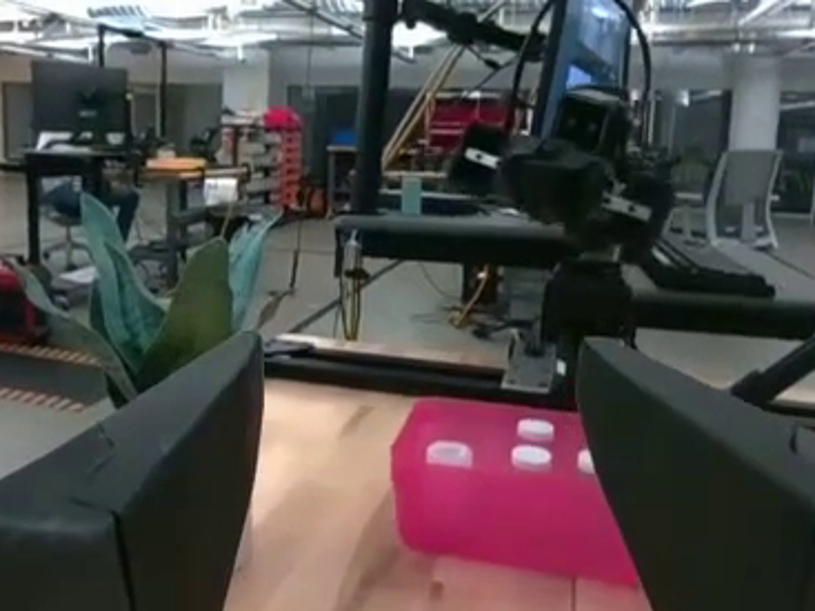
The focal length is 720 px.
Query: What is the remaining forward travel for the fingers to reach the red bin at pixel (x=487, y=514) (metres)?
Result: 0.234
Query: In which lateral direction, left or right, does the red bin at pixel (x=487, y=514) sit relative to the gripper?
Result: right
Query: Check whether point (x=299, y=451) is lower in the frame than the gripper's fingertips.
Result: yes
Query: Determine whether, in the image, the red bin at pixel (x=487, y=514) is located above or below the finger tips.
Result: below
